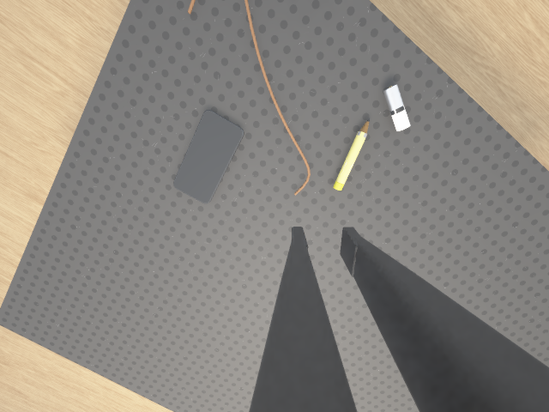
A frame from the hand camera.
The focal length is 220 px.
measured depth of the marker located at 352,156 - 38.2 cm
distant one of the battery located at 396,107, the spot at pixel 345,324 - the spot at pixel 345,324
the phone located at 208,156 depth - 39.7 cm
